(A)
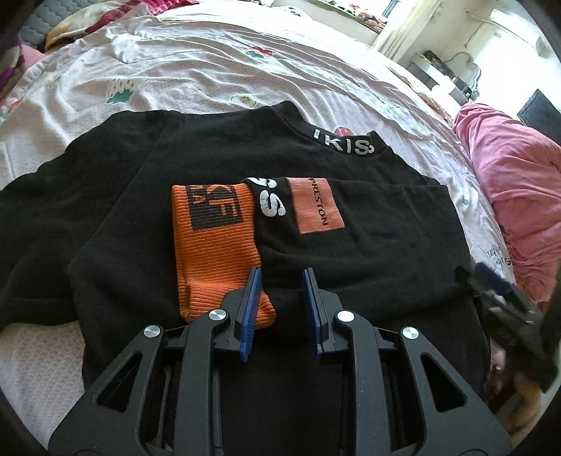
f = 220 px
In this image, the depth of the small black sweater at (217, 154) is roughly 0.151 metres.
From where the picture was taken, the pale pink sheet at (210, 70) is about 0.226 metres away.
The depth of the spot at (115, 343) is 0.068 metres.
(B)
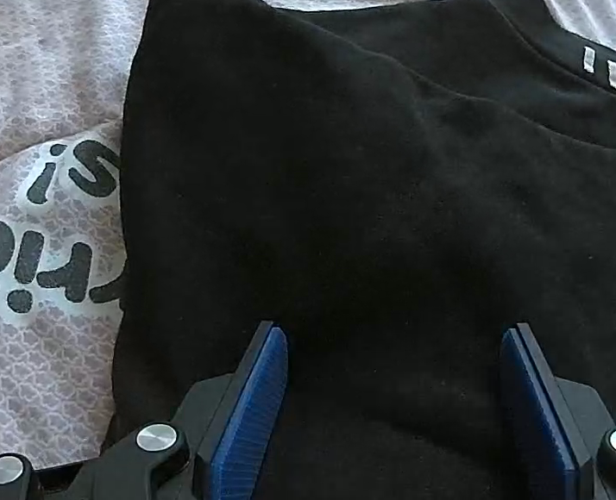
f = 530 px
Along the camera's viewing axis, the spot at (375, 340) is 0.112 metres out.
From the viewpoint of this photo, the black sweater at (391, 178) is 0.127 metres away.
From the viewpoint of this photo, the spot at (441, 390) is 0.105 metres away.
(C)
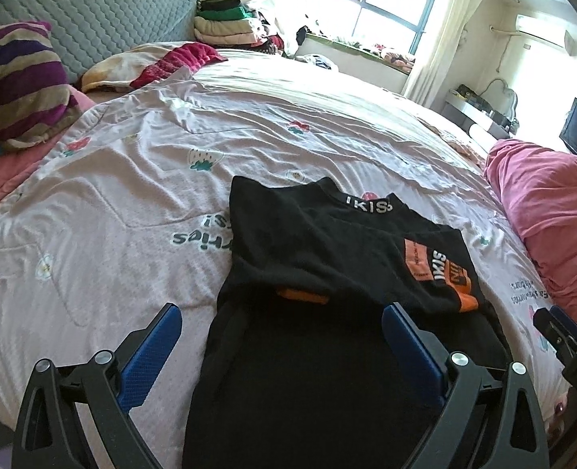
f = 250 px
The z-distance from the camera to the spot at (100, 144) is 0.324 metres.
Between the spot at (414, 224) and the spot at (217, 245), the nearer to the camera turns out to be the spot at (217, 245).
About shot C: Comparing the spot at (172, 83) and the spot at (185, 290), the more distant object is the spot at (172, 83).
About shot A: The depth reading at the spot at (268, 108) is 0.191 metres.
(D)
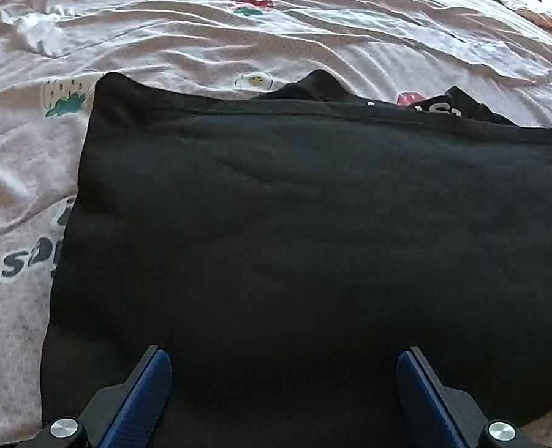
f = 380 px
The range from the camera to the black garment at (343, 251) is 0.145 metres.
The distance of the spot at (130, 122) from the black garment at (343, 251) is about 0.133 metres.
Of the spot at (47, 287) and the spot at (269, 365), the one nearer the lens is the spot at (269, 365).
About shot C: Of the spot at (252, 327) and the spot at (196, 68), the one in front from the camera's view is the spot at (252, 327).
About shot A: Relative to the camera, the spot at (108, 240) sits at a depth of 0.089 metres.
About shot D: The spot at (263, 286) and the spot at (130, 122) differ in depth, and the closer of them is the spot at (263, 286).
